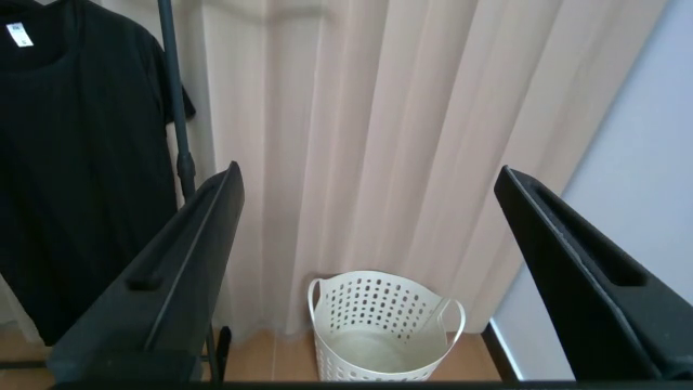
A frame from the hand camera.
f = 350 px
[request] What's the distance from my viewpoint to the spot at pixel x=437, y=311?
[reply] about 119.4 centimetres
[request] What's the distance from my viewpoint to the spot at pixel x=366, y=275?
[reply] about 127.6 centimetres
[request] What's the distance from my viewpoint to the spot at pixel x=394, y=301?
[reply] about 133.9 centimetres
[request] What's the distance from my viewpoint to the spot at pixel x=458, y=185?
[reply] about 104.8 centimetres
